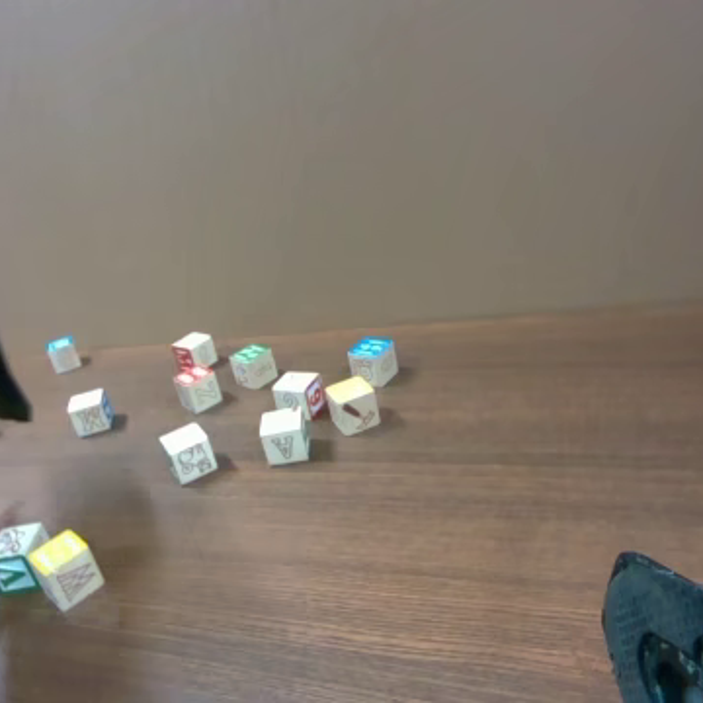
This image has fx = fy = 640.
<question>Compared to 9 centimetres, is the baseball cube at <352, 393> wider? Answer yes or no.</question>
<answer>no</answer>
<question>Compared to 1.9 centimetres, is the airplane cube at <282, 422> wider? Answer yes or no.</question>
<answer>yes</answer>
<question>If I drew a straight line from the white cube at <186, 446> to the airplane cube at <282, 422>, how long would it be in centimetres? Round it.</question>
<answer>7</answer>
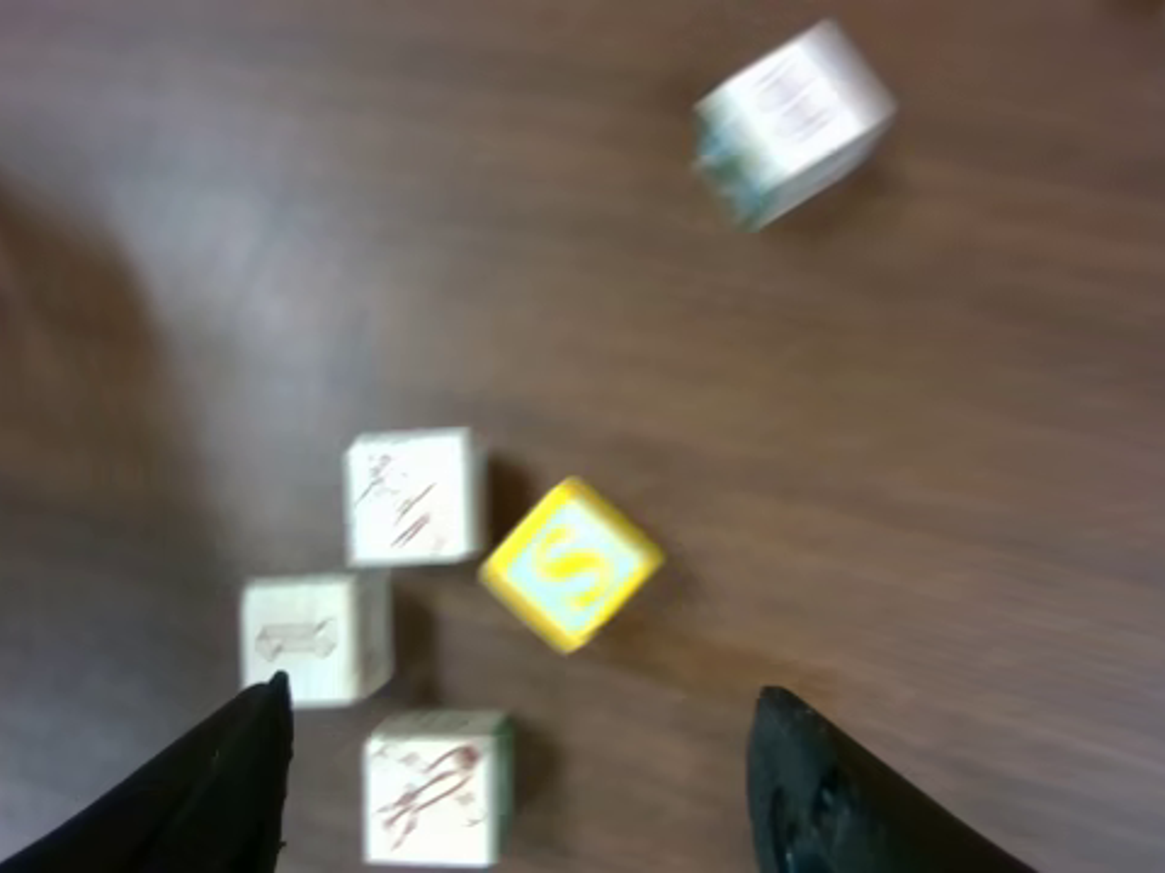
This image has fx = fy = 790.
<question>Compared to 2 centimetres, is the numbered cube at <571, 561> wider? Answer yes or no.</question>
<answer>yes</answer>
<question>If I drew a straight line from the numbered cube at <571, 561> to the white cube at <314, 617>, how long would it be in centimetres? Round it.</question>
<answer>6</answer>
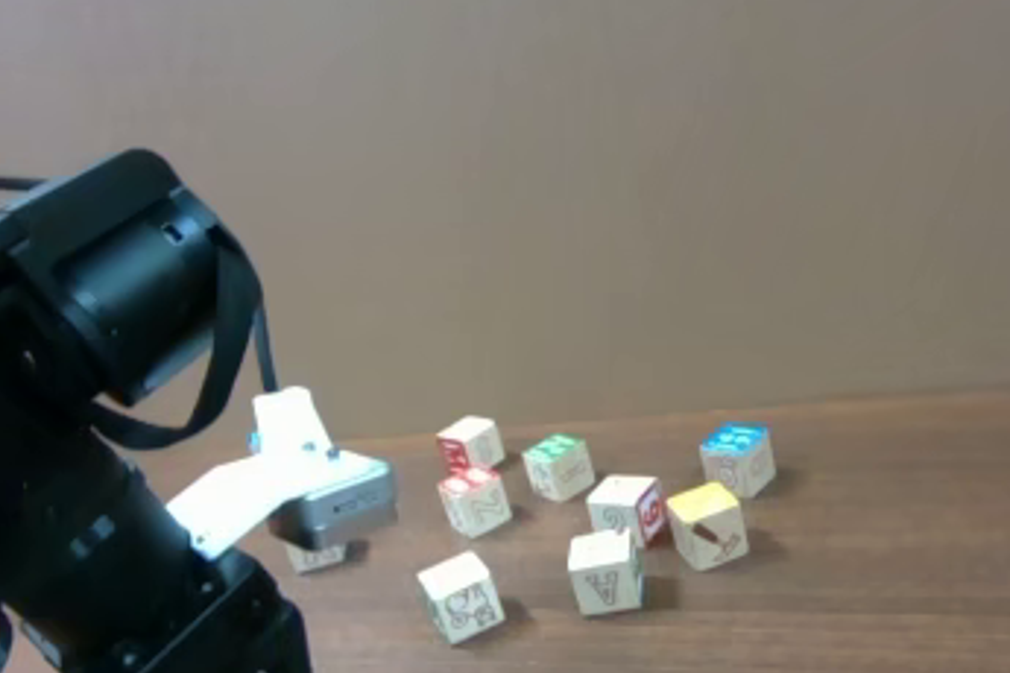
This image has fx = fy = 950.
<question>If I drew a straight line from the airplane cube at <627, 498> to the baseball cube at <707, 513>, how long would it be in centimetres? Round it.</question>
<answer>5</answer>
